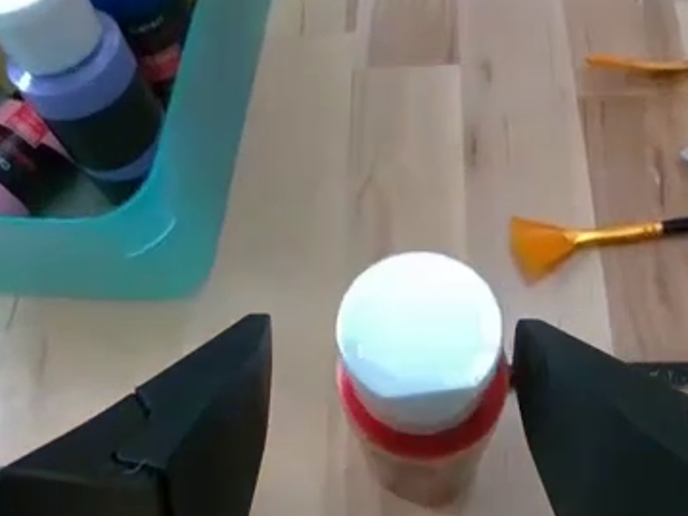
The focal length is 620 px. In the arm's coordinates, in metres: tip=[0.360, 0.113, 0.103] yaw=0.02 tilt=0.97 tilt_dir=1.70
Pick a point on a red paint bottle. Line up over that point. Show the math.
Red paint bottle: at (420, 376)
Spot straight below the gripper: (396, 357)
Gap right in the image ~ 0.004 m
Gap up in the image ~ -0.009 m
Image right, in the arm's axes = (cos(yaw), sin(yaw)) = (cos(0.02), sin(0.02)) = (1.000, 0.020)
Image up, in the arm's axes = (-sin(yaw), cos(yaw)) = (-0.020, 1.000)
Move = gap right * image right + gap up * image up = 0.004 * (1.000, 0.020) + (-0.009) * (-0.020, 1.000) = (0.004, -0.009) m
New position = tip + move = (0.360, 0.113) + (0.004, -0.009) = (0.364, 0.104) m
Length of the move = sqrt(0.004**2 + (-0.009)**2) = 0.010 m
Lined up already (within 0.02 m)? 0.010 < 0.02, so yes
